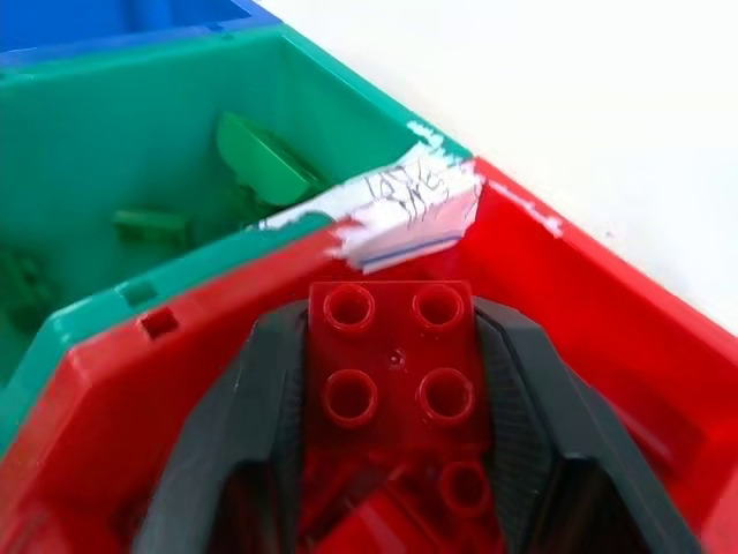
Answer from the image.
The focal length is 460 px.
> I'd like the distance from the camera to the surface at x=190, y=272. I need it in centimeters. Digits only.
10.7
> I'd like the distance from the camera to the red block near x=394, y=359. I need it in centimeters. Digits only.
7.9
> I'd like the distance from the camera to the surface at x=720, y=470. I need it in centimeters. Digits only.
11.2
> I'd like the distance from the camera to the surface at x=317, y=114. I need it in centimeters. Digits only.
20.8
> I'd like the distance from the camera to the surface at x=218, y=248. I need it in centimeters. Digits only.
11.3
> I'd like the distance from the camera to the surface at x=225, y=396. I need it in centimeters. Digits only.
6.3
